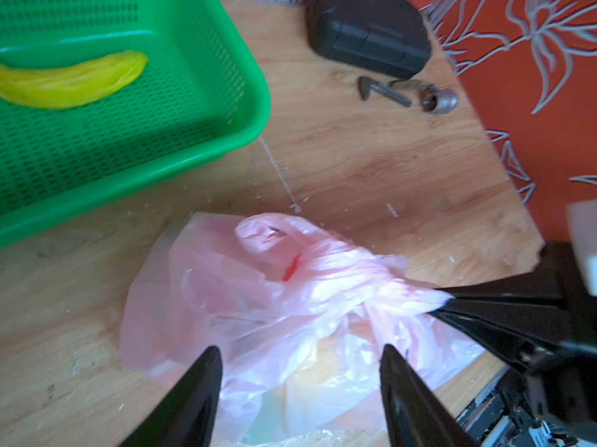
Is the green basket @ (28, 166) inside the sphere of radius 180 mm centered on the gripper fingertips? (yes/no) no
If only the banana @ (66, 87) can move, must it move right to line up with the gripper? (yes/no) yes
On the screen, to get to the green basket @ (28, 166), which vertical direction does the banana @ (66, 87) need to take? down
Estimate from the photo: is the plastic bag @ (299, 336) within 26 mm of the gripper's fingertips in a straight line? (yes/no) no
